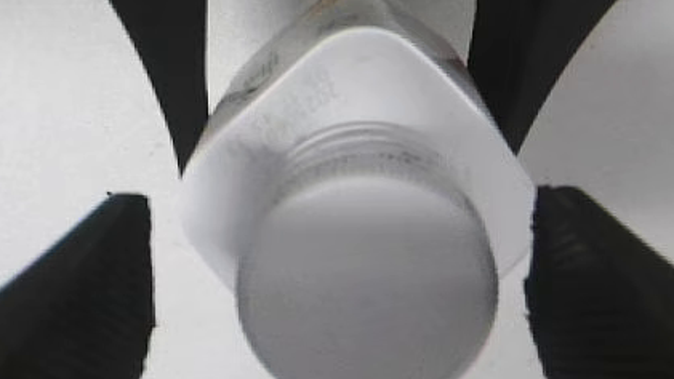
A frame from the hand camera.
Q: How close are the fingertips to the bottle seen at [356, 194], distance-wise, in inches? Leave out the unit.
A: 0.4
